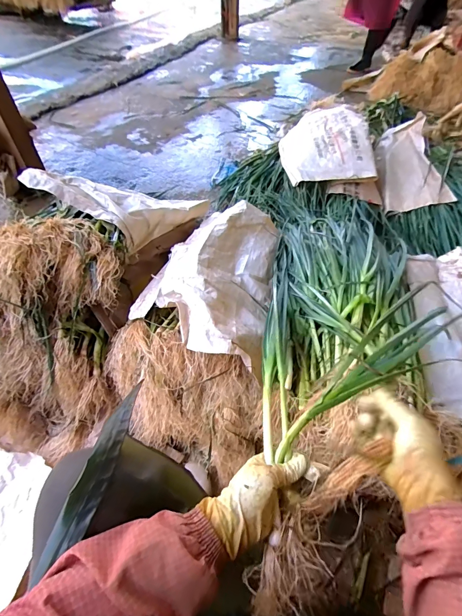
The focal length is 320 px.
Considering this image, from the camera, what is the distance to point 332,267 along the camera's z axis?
2.346ft

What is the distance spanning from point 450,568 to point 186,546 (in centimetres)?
22.7

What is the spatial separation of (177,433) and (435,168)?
4.331 ft

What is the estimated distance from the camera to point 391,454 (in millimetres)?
355

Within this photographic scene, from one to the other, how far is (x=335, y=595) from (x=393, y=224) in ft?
3.624

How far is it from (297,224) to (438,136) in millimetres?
856

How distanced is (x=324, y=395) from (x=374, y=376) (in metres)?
0.073

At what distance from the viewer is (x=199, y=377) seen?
630 mm

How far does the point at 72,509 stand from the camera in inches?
12.69

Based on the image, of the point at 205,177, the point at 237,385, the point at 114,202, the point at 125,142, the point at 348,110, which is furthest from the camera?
the point at 125,142

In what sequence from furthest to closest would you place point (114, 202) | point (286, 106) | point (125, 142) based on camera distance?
point (286, 106)
point (125, 142)
point (114, 202)

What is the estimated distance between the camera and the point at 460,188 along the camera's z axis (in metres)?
1.144

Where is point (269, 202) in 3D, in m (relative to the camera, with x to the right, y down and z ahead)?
(0.145, -0.401, 1.211)

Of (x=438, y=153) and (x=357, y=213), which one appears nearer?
(x=357, y=213)

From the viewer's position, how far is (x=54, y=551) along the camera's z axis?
30.9 cm

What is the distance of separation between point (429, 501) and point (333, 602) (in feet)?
1.596

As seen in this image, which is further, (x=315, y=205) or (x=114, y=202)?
(x=315, y=205)

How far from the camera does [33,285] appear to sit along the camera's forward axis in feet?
2.135

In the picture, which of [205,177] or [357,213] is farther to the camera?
[205,177]

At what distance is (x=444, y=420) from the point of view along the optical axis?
1.692 ft

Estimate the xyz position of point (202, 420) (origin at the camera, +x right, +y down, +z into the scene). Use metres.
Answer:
(-0.059, 0.233, 0.654)

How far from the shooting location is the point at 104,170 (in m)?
1.755

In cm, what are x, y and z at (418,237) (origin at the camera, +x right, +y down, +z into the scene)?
(65.9, -24.6, 111.5)
